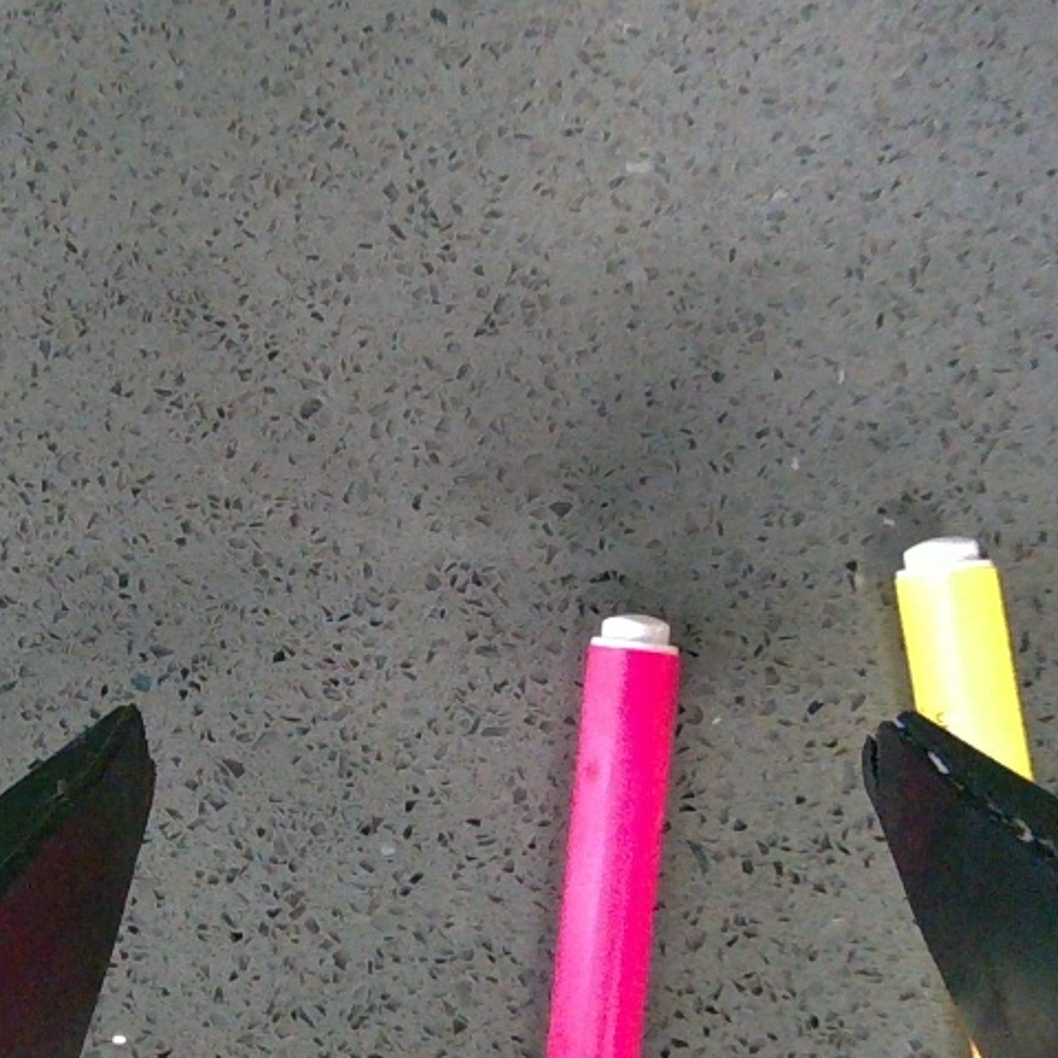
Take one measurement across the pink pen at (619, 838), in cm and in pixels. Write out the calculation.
True size ≈ 1.6 cm
Endpoints: (566, 833), (661, 843)
Apparent size = √((661 - 566)² + (843 - 833)²) = 96 px
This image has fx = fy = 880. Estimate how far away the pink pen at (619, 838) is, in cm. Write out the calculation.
Distance = focal length × true size / apparent size = 880 × 1.6 / 96 = 14.7 cm
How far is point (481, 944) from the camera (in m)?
0.156
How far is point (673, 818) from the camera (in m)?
0.155
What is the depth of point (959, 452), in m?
0.157
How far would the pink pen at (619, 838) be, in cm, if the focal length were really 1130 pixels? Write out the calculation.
Distance = focal length × true size / apparent size = 1130 × 1.6 / 96 = 18.8 cm
